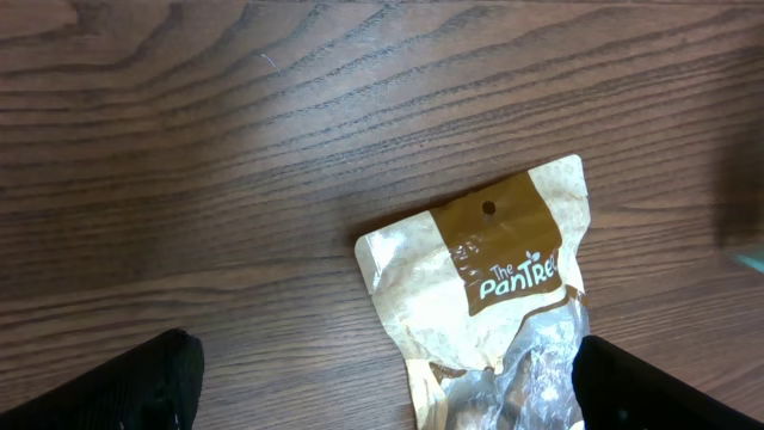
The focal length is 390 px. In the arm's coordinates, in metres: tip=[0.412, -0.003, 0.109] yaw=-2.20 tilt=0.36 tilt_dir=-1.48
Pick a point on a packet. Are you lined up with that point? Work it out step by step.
Packet: at (470, 270)
Where the gripper would land: (321, 232)
Error right in the image: about 0.068 m
Error up in the image: about -0.016 m
Image right, in the arm's axes = (cos(yaw), sin(yaw)) = (cos(-2.20), sin(-2.20)) = (-0.589, -0.808)
Image up, in the arm's axes = (-sin(yaw), cos(yaw)) = (0.808, -0.589)
Move = error right * image right + error up * image up = 0.068 * (-0.589, -0.808) + (-0.016) * (0.808, -0.589) = (-0.053, -0.046) m
Goal = tip + move = (0.412, -0.003) + (-0.053, -0.046) = (0.359, -0.049) m
Length of the move = sqrt((-0.053)^2 + (-0.046)^2) = 0.070 m
Lined up (within 0.02 m)? 0.070 >= 0.02, so no
